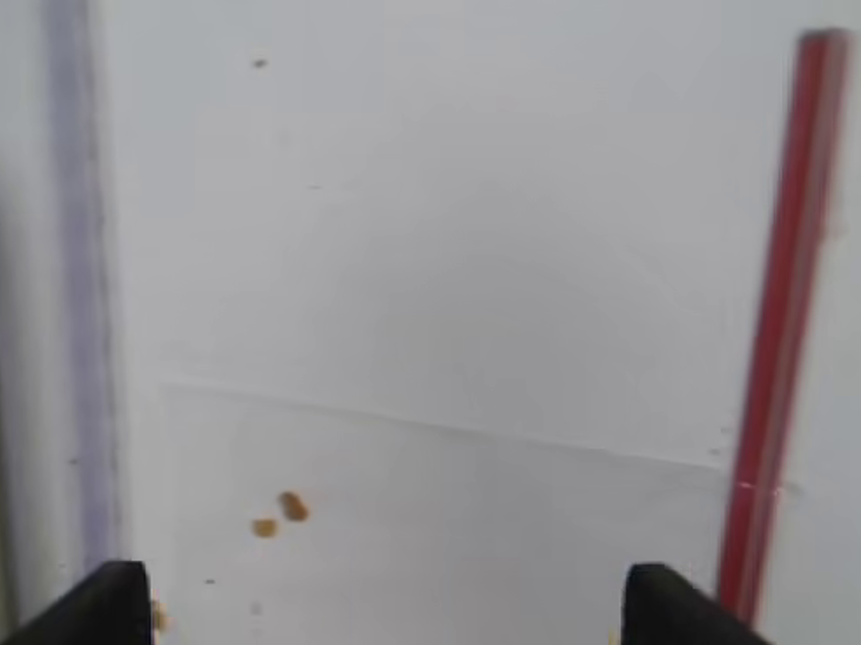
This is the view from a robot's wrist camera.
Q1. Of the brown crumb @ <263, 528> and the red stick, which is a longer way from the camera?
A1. brown crumb

